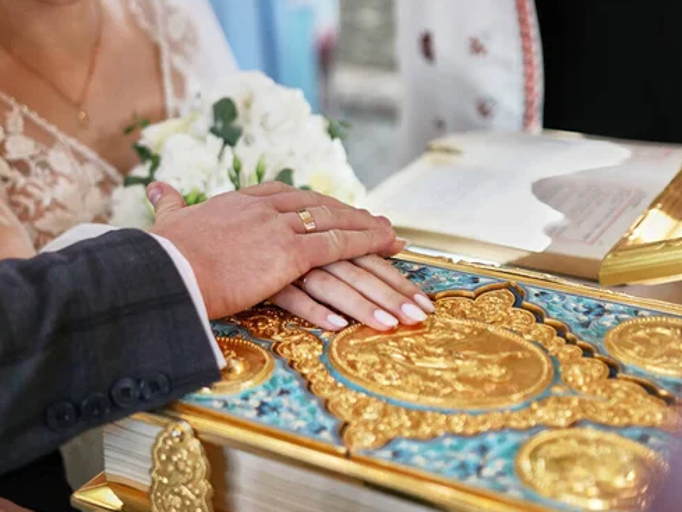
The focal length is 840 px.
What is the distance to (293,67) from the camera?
9.46 ft

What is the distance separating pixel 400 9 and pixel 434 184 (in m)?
0.70

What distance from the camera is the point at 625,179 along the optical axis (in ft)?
3.92

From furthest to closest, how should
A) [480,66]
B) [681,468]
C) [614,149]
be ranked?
[480,66] > [614,149] > [681,468]

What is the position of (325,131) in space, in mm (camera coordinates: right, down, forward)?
(-21, -166, 1119)

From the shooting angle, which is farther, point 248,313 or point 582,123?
point 582,123

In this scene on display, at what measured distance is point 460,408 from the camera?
60cm

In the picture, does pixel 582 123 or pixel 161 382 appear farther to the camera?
pixel 582 123

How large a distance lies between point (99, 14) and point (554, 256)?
0.82 meters

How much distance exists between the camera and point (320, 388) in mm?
629

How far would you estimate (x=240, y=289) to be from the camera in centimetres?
72

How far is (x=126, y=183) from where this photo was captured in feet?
3.70

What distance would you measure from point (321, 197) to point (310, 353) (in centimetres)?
22

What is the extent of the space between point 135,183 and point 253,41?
1.57 meters

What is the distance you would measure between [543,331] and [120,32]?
93cm

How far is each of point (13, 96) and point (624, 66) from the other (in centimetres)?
131

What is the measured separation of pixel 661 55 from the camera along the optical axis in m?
1.84

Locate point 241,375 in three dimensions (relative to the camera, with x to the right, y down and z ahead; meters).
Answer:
(-0.08, 0.09, 0.64)

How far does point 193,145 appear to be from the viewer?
1.05m

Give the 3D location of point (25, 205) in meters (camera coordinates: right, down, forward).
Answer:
(-0.44, -0.07, 1.16)

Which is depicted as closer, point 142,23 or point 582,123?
point 142,23

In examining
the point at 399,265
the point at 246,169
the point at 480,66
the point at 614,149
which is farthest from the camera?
the point at 480,66

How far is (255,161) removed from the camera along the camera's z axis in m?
1.05
